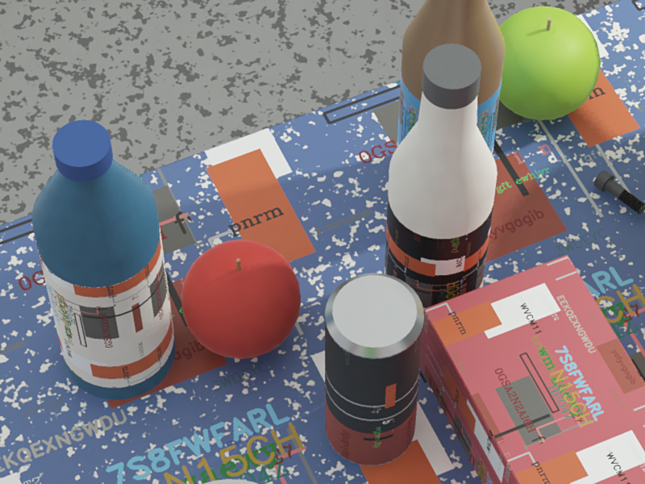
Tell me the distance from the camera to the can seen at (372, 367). The camera is 0.998 m from the can seen at (372, 367).
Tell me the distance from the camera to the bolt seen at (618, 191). The camera is 1.195 m from the bolt seen at (618, 191).
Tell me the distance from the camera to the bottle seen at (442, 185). The camera is 1.018 m from the bottle seen at (442, 185).
